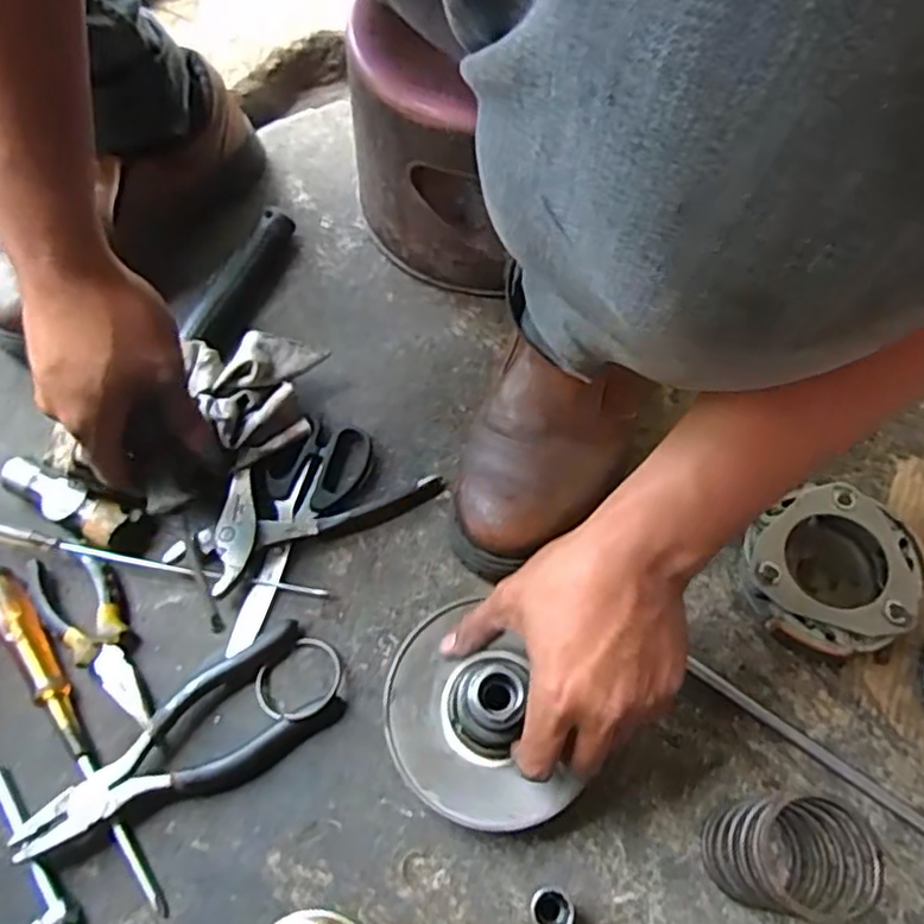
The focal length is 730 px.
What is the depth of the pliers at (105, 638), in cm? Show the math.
Edges: (82, 562), (148, 726)
Physical size across the line of sight ≈ 11.8 cm
Size in pixels = √((148 − 82)² + (726 − 562)²) = 177 px
Depth = focal length × physical size ÷ size in pixels = 730 × 11.8 ÷ 177 = 48.7 cm
